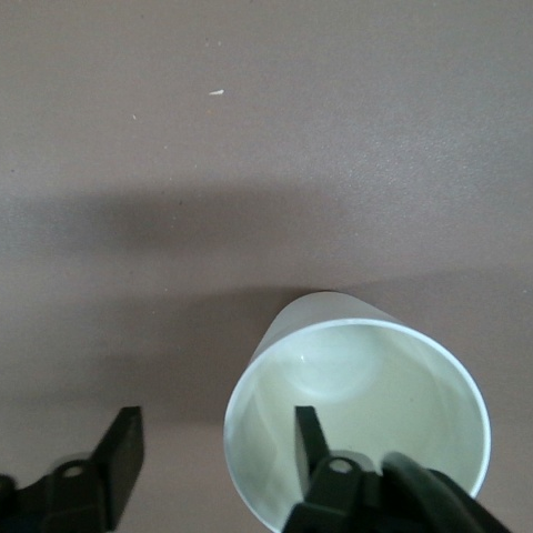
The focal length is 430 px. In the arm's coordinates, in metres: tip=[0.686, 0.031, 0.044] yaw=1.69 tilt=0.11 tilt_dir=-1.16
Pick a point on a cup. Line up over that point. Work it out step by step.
Cup: at (388, 391)
Where the gripper would land: (231, 375)
Gap right in the image ≈ 0.070 m
Gap up in the image ≈ 0.005 m, ignoring height (the point only appears below the landing spot because of the viewpoint)
Image right, in the arm's axes = (cos(yaw), sin(yaw)) = (cos(1.69), sin(1.69)) = (-0.119, 0.993)
Image up, in the arm's axes = (-sin(yaw), cos(yaw)) = (-0.993, -0.119)
Move = gap right * image right + gap up * image up = 0.070 * (-0.119, 0.993) + 0.005 * (-0.993, -0.119) = (-0.013, 0.069) m
Target = tip + move = (0.686, 0.031) + (-0.013, 0.069) = (0.673, 0.100) m
Length of the move = sqrt((-0.013)^2 + 0.069^2) = 0.070 m
Already lined up (within 0.02 m)? 0.070 >= 0.02, so no
